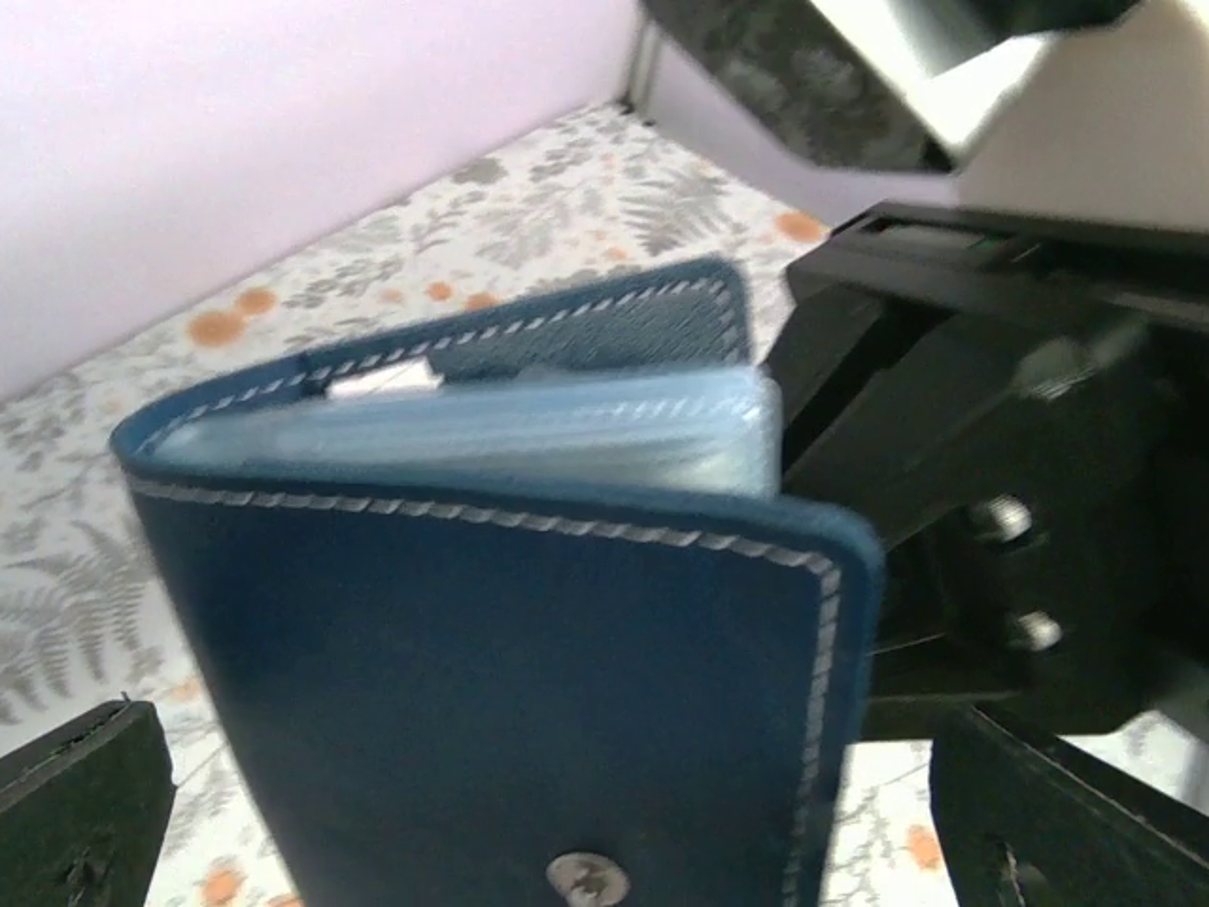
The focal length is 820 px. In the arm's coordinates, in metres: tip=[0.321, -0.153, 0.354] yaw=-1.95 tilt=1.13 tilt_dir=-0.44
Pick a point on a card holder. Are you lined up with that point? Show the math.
Card holder: pixel (526, 662)
Spot straight below the gripper: (551, 747)
Gap right in the image ≈ -0.004 m
Gap up in the image ≈ 0.002 m
Image right, in the arm's axes = (cos(yaw), sin(yaw)) = (cos(-1.95), sin(-1.95)) = (-0.370, -0.929)
Image up, in the arm's axes = (-sin(yaw), cos(yaw)) = (0.929, -0.370)
Move = gap right × image right + gap up × image up = -0.004 × (-0.370, -0.929) + 0.002 × (0.929, -0.370) = (0.003, 0.003) m
Goal = tip + move = (0.321, -0.153) + (0.003, 0.003) = (0.324, -0.150) m
Length of the move = √(0.003² + 0.003²) = 0.004 m
Lined up (within 0.02 m)? 0.004 < 0.02, so yes
